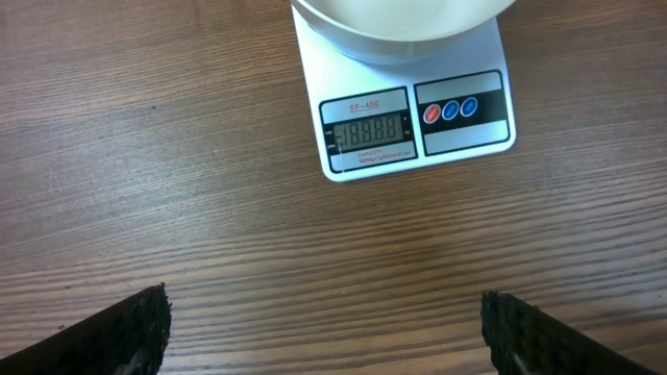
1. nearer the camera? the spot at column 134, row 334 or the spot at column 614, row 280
In this photo, of the spot at column 134, row 334 and the spot at column 614, row 280, the one closer to the camera is the spot at column 134, row 334.
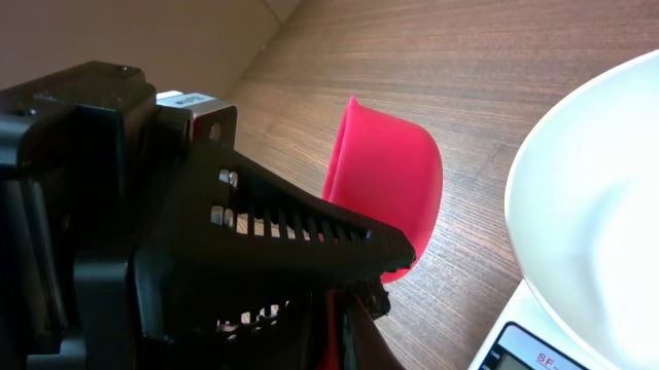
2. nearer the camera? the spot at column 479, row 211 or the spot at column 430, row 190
In this photo, of the spot at column 479, row 211 and the spot at column 430, row 190, the one closer to the camera is the spot at column 430, row 190.
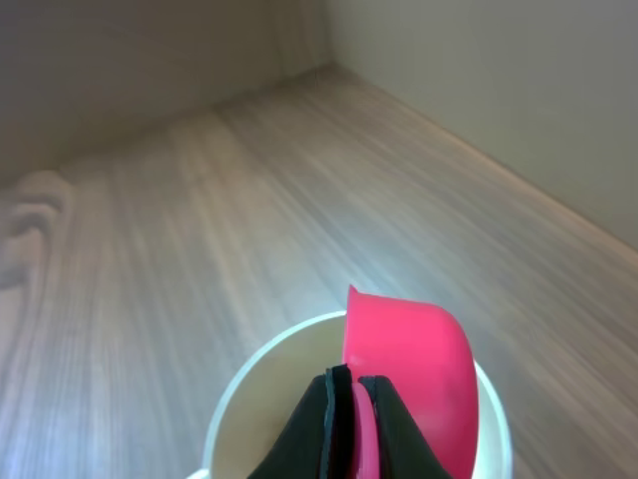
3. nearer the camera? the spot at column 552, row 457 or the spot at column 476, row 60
In this photo, of the spot at column 552, row 457 and the spot at column 476, row 60, the one closer to the camera is the spot at column 552, row 457.
